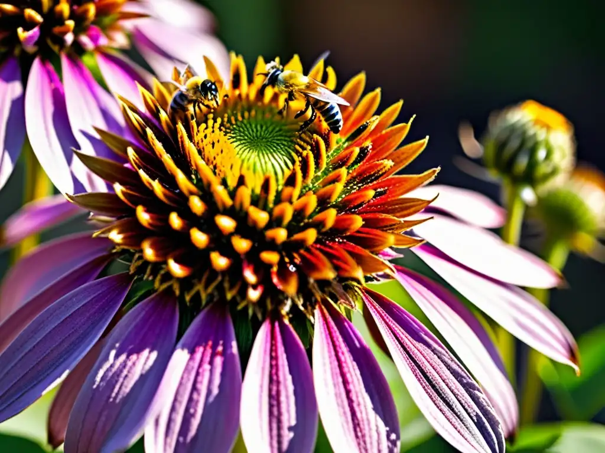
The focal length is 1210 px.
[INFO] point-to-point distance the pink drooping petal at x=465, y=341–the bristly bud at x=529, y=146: 2 inches
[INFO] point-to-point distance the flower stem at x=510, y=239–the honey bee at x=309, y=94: 2 inches
